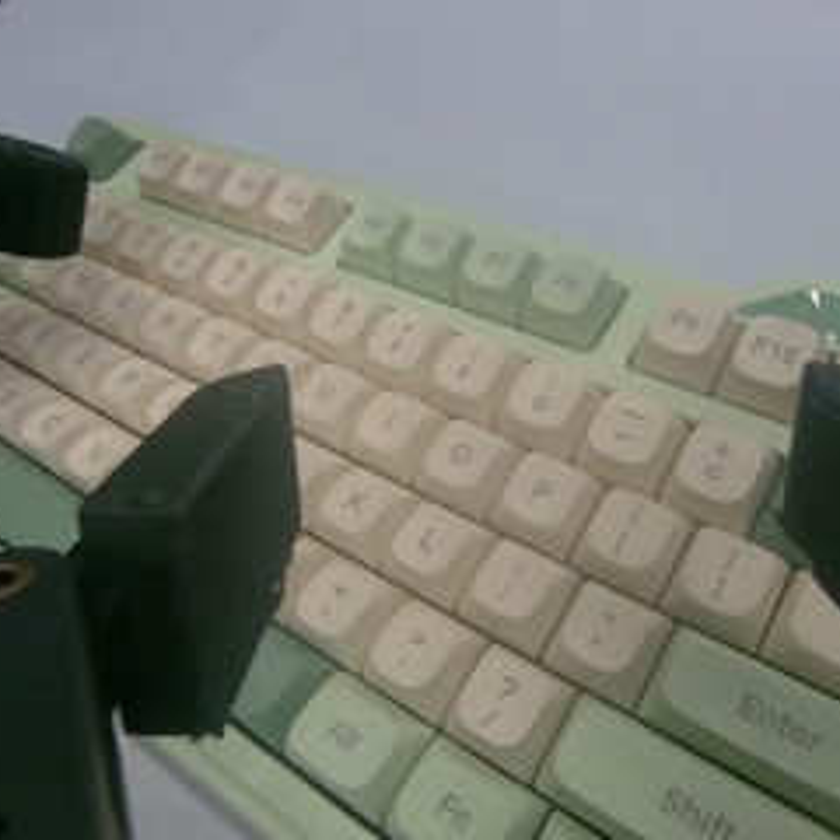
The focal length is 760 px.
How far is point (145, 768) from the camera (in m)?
0.161
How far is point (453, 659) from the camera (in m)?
0.133
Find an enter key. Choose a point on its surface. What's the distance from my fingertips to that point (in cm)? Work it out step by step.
Where the fingertips would meet: pixel (548, 478), depth ≈ 11.2 cm
Enter key: pixel (782, 722), depth ≈ 11.7 cm
Ahead = object depth − fingertip depth = 11.7 − 11.2 = 0.5 cm
Right of the fingertips ≈ 3.7 cm
Down from the fingertips ≈ 3.8 cm
Straight-line distance = √(ahead² + right² + down²) = √(0.5² + 3.7² + 3.8²) = 5.3 cm
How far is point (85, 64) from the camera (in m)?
0.360
